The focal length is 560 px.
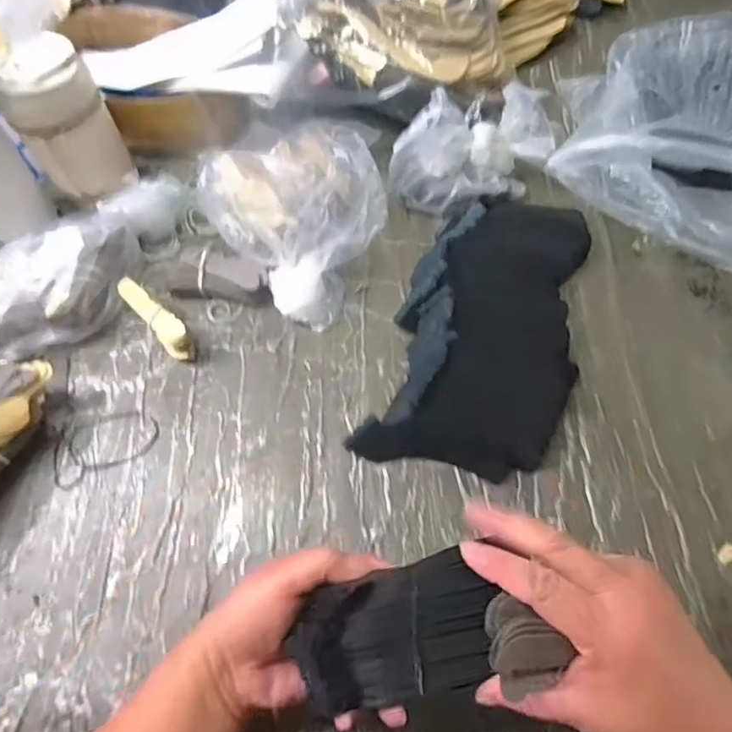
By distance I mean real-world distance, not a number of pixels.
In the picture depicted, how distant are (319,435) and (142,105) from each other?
1.233 ft

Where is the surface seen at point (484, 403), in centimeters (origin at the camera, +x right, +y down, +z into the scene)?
(9.7, 3.0, 45.9)

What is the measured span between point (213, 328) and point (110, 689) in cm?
28.4

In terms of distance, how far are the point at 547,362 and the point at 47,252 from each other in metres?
0.450

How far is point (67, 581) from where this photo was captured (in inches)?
16.92

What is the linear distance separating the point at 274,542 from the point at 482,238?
0.305 meters

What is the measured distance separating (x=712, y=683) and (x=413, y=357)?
0.285 meters

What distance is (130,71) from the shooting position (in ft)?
1.831

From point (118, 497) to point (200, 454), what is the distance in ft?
0.227

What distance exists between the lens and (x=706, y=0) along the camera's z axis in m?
0.913

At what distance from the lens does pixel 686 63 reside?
48.0 cm

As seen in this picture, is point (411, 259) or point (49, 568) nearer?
point (49, 568)

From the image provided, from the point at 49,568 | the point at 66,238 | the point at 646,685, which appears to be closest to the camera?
the point at 646,685

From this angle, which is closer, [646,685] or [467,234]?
[646,685]

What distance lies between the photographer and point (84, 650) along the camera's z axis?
408mm

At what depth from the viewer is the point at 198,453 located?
470 millimetres

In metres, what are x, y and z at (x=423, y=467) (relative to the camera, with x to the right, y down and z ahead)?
(0.046, 0.080, 0.456)

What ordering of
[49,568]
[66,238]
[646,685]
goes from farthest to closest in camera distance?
1. [66,238]
2. [49,568]
3. [646,685]

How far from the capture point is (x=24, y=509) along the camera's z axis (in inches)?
17.89

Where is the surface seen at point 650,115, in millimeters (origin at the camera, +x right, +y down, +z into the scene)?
(243, -215, 457)

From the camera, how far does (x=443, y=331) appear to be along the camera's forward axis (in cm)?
46.9

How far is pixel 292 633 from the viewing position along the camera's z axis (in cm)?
32.3

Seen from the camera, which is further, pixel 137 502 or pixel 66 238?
pixel 66 238
